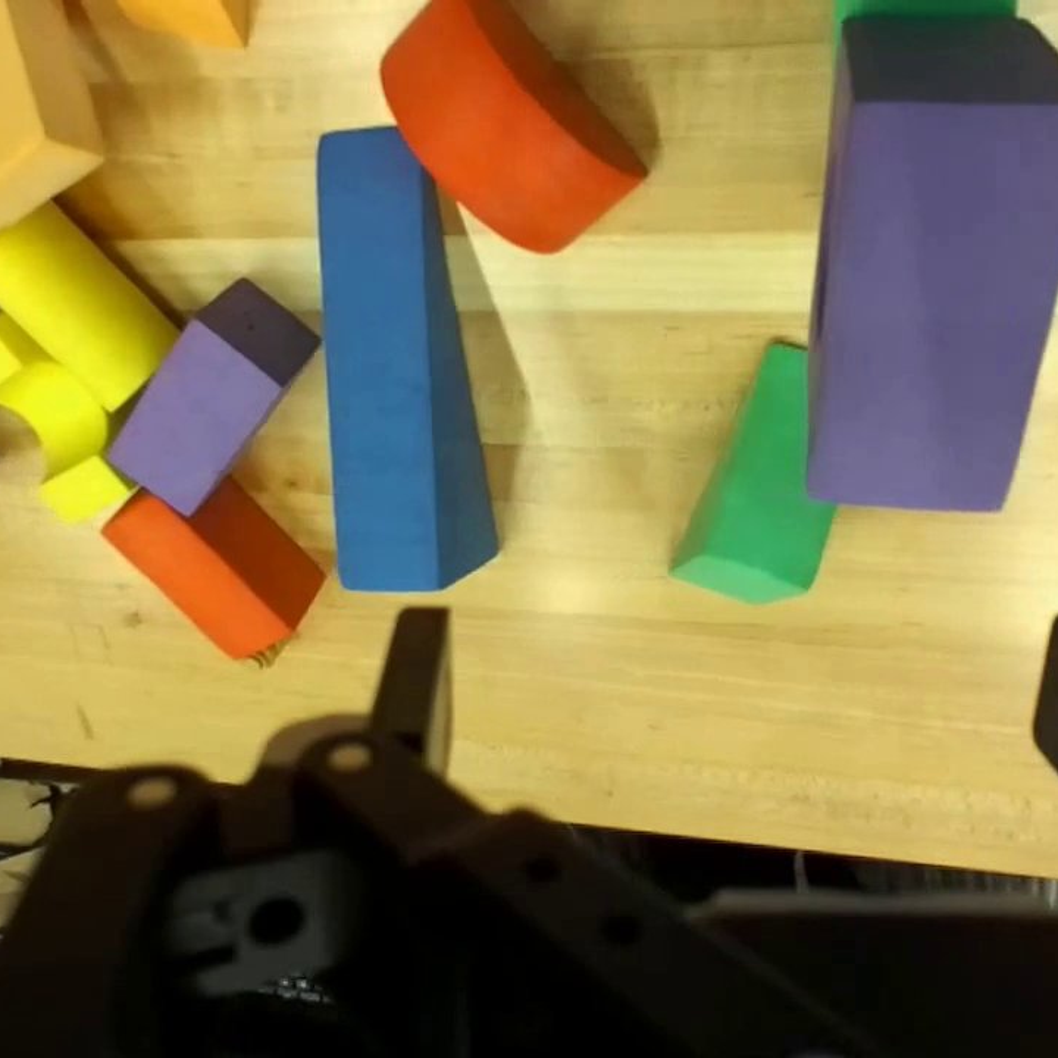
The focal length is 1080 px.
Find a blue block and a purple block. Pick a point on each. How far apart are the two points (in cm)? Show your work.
Blue block: at (415, 523), depth ~ 35.3 cm
Purple block: at (232, 365), depth ~ 35.7 cm
Offset in the image plane ~ 8.0 cm
Depth offset = 35.7 - 35.3 = 0.4 cm
Straight-line distance = sqrt(offset in the image plane**2 + depth offset**2) = sqrt(8.0**2 + 0.4**2) = 8.0 cm
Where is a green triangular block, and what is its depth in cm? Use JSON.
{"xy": [756, 538], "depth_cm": 34.0}
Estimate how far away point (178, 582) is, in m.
0.418
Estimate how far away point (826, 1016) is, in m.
0.072
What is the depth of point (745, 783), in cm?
47.2
